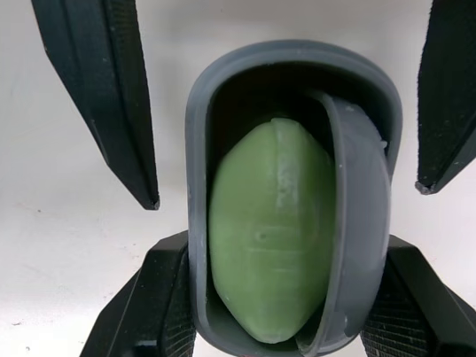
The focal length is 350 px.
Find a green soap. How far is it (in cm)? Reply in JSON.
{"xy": [263, 230], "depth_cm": 6.1}
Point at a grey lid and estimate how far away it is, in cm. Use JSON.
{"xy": [357, 213], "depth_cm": 6.0}
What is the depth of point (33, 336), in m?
0.14
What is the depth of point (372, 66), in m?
0.07
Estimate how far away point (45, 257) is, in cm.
13.1
